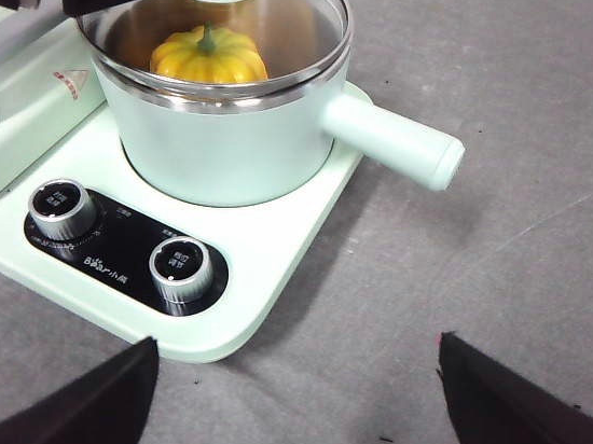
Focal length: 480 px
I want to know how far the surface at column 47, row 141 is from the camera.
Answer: 33.2 centimeters
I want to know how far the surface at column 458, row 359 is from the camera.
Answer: 10.6 centimeters
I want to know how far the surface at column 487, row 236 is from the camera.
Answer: 38.4 centimeters
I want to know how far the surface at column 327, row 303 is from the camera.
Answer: 34.2 centimeters
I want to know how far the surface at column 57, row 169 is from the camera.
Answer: 32.9 centimeters
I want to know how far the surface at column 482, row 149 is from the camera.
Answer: 44.1 centimeters
